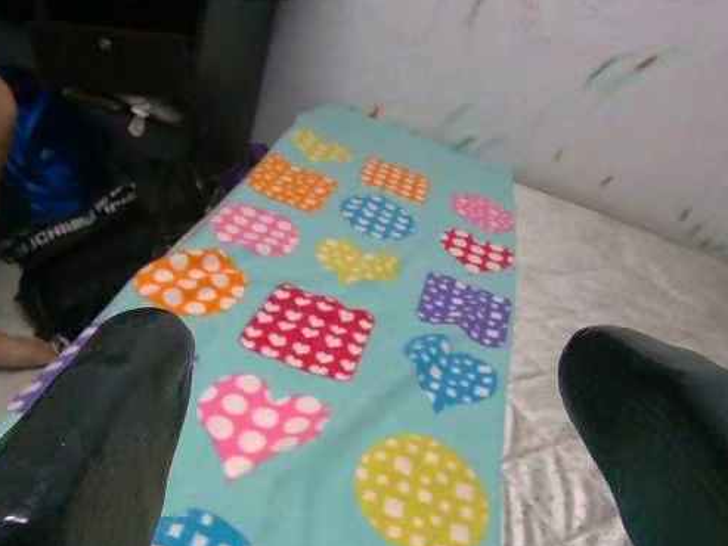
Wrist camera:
From the lens, the point at [646, 446] is about 8.0 cm away.
The range from the camera to the point at [332, 133] is 126.1 cm.
In this image, the depth of the point at [688, 502] is roughly 7.1 cm.
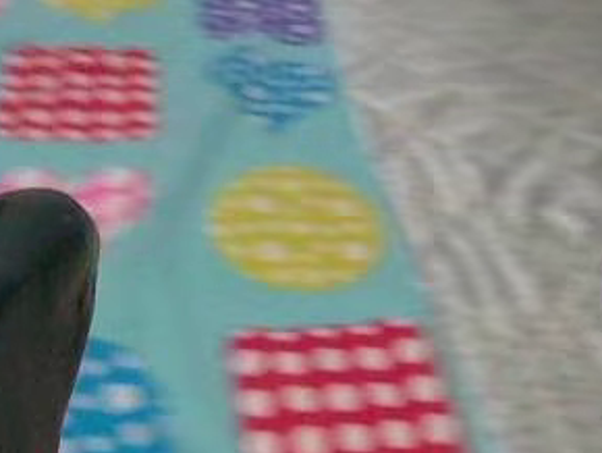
From the lens, the point at [426, 341] is about 59.8 cm away.
The range from the camera to the point at [260, 127] is 75.5 cm.
In this image, the depth of the point at [532, 107] is roughly 87.1 cm.
